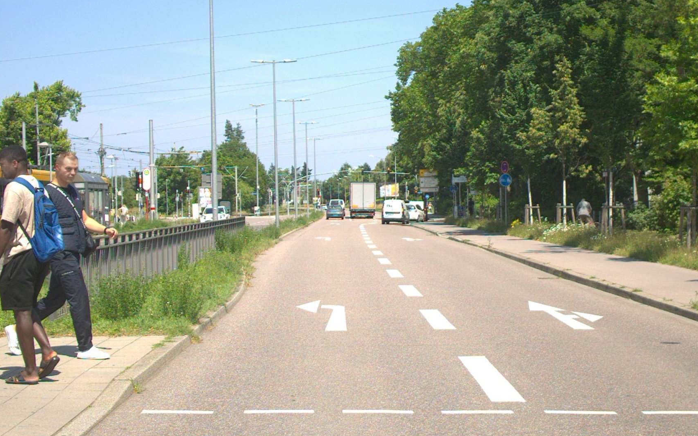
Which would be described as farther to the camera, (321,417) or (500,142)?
(500,142)

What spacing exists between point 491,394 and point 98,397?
3012mm

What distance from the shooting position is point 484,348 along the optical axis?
47.2 feet

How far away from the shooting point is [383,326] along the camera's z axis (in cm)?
1688

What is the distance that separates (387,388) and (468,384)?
2.32 feet

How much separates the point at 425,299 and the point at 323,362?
853 centimetres

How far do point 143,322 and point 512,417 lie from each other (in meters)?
6.23

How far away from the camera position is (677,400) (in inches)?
421

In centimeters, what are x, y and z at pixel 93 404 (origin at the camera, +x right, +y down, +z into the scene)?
(-183, 133, 1006)

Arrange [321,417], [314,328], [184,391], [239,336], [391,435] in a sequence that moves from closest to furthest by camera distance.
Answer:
[391,435]
[321,417]
[184,391]
[239,336]
[314,328]

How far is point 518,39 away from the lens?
2410 inches

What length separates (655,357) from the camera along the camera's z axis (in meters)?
13.6

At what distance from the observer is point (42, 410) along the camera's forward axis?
973 cm

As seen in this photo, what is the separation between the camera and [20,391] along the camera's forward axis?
414 inches

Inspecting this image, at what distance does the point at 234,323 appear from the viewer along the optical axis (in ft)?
56.8

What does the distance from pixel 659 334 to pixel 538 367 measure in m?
3.74

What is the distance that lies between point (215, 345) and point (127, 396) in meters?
4.25

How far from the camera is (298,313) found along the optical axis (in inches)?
739

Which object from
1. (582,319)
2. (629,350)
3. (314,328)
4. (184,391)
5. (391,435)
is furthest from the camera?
(582,319)

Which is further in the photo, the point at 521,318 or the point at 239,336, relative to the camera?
the point at 521,318

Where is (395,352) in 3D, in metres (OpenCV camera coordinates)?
(0.46, 1.33, 13.98)

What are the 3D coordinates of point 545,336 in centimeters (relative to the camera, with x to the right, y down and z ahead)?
(219, 131, 1570)

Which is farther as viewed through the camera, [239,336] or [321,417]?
[239,336]
